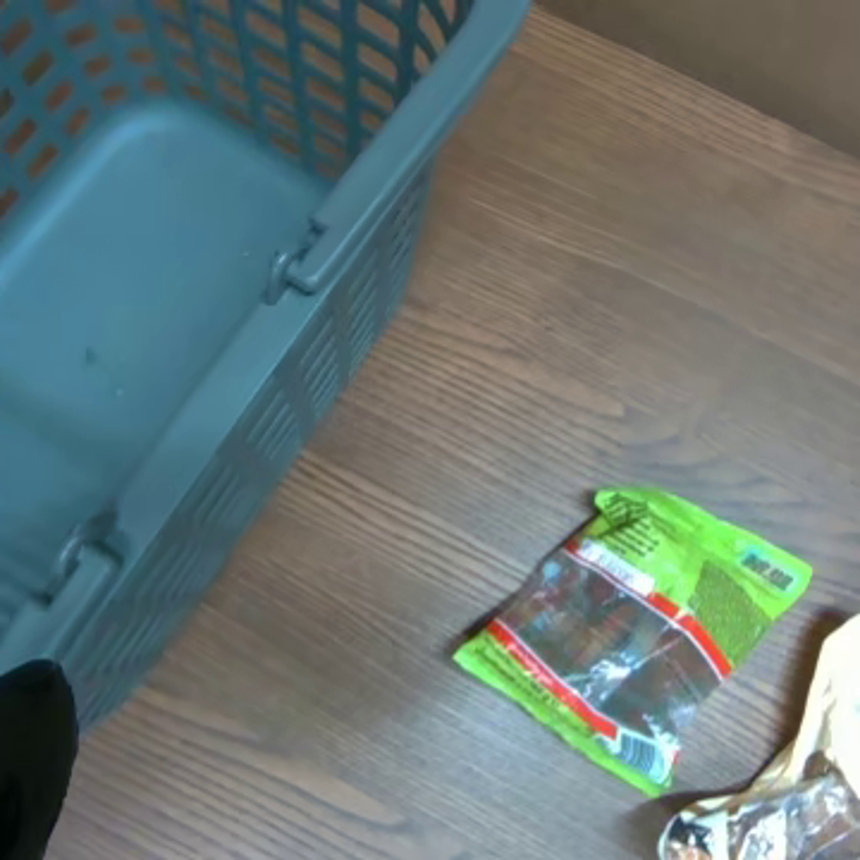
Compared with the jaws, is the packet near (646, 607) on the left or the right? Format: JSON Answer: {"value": "right"}
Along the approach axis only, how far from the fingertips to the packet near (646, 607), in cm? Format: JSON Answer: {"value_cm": 28.4}
